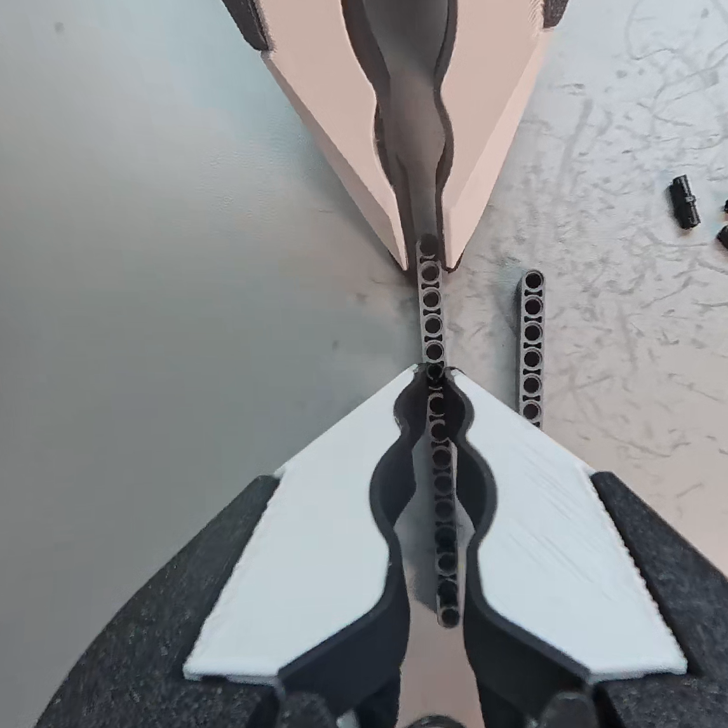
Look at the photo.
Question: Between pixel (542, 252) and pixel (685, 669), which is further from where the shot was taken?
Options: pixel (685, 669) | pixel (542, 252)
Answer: pixel (542, 252)

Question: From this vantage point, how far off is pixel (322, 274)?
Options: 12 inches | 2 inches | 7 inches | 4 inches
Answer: 7 inches

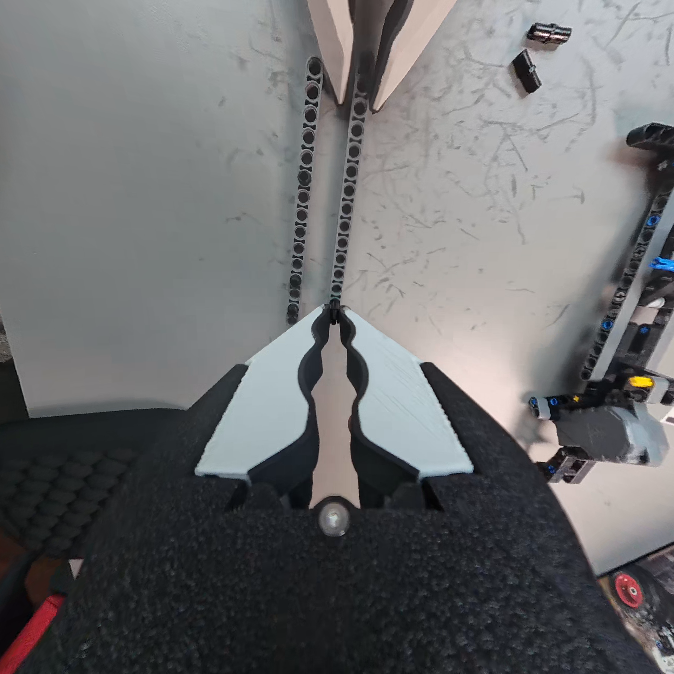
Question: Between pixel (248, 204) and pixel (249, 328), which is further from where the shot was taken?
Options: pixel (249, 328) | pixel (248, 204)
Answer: pixel (249, 328)

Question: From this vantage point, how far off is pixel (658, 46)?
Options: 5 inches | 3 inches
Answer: 5 inches

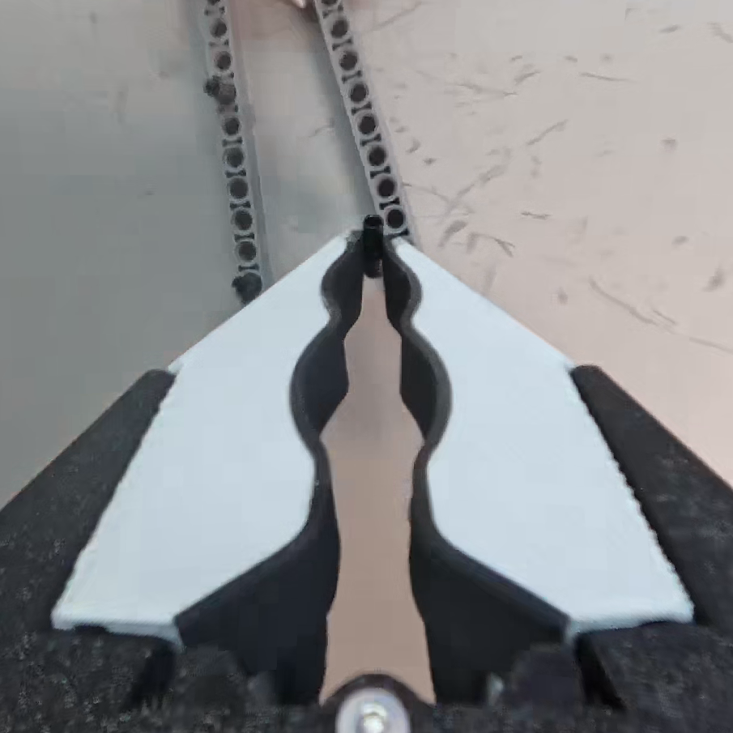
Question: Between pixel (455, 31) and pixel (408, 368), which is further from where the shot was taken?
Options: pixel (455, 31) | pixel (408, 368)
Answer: pixel (455, 31)

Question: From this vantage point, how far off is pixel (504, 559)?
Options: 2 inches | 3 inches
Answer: 3 inches

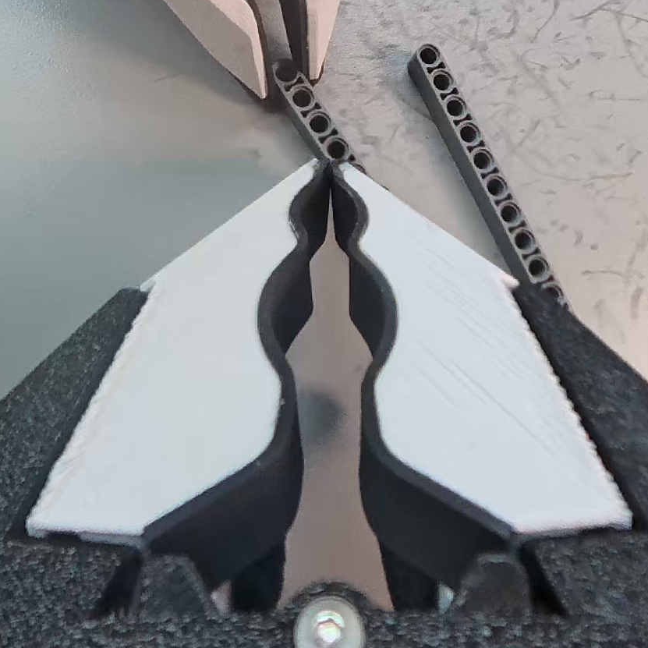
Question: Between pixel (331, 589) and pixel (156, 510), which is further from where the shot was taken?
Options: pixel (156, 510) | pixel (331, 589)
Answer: pixel (331, 589)

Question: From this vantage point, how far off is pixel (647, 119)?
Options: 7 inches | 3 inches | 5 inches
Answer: 7 inches

